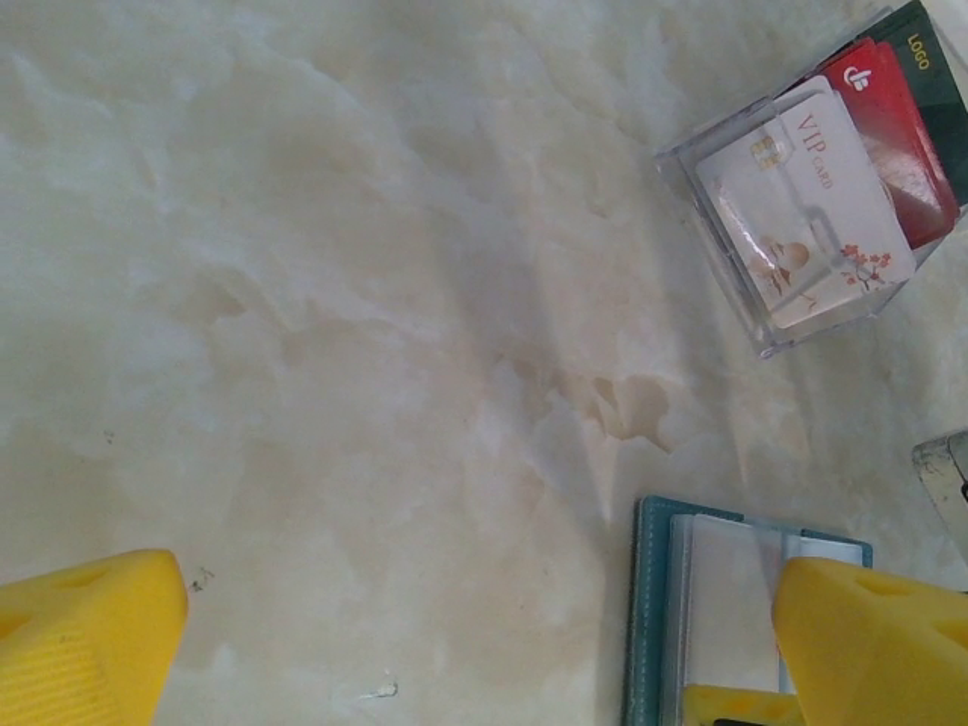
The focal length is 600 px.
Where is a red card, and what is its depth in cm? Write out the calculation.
Location: (868, 79)
Edge pixels: (851, 49), (946, 233)
Size in pixels = √((946 - 851)² + (233 - 49)²) = 207 px
Actual size ≈ 9.1 cm
Distance = focal length × actual size / size in pixels = 600 × 9.1 / 207 = 26.4 cm
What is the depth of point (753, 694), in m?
0.173
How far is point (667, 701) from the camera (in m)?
0.197
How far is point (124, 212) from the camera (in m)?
0.140
